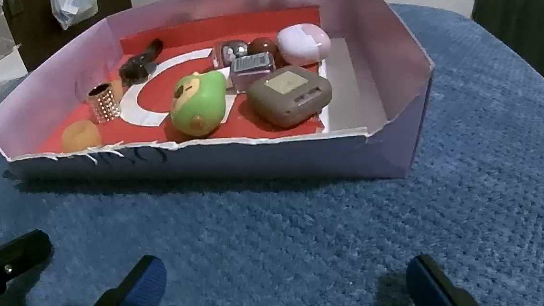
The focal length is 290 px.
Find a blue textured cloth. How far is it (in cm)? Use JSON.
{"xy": [498, 187], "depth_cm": 14.1}
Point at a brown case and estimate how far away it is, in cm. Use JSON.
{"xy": [289, 96], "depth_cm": 17.9}
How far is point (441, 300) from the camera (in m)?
0.076
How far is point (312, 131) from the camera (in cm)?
18.3
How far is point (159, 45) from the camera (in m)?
0.303
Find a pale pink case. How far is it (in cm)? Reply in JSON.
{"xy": [302, 45], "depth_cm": 22.9}
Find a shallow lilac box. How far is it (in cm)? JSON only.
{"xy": [398, 34], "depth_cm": 14.7}
